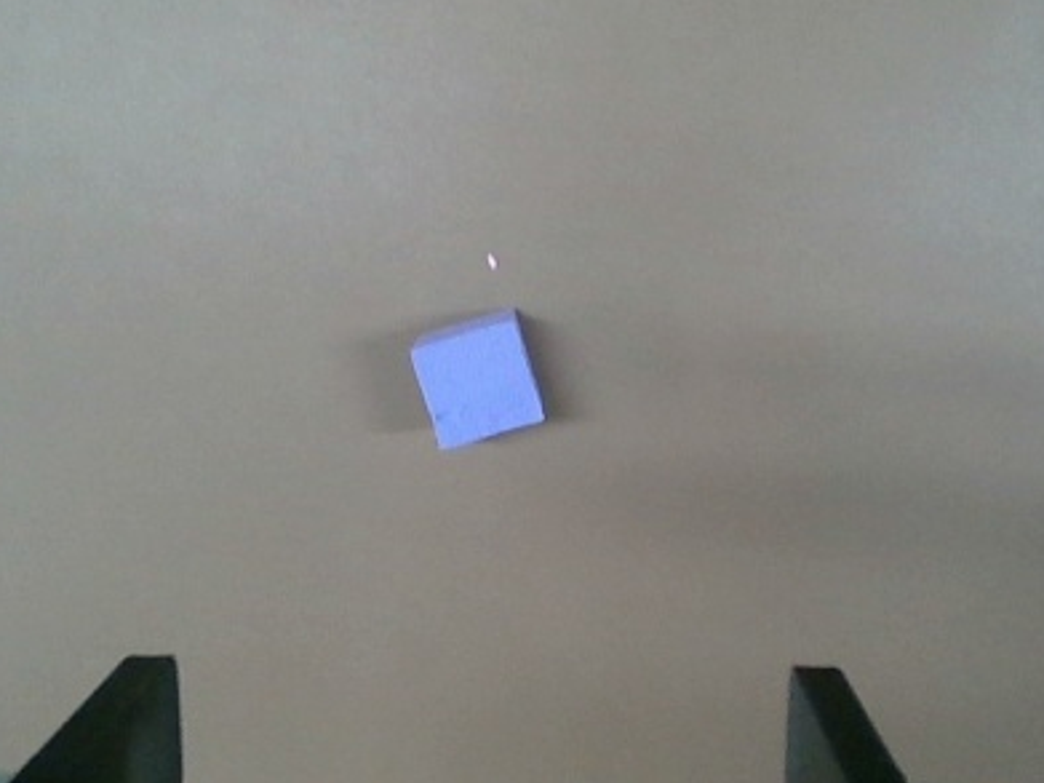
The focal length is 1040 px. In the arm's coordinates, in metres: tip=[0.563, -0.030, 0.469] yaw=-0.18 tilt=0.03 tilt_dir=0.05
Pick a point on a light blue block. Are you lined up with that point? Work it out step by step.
Light blue block: at (473, 367)
Spot straight below the gripper: (511, 378)
Offset right in the image ~ -0.020 m
Offset up in the image ~ 0.006 m
Image right, in the arm's axes = (cos(yaw), sin(yaw)) = (cos(-0.18), sin(-0.18)) = (0.984, -0.179)
Image up, in the arm's axes = (-sin(yaw), cos(yaw)) = (0.179, 0.984)
Move = offset right * image right + offset up * image up = -0.020 * (0.984, -0.179) + 0.006 * (0.179, 0.984) = (-0.019, 0.009) m
Goal = tip + move = (0.563, -0.030) + (-0.019, 0.009) = (0.544, -0.021) m
Length of the move = sqrt((-0.019)**2 + 0.009**2) = 0.021 m
Lined up (within 0.02 m)? 0.021 >= 0.02, so no
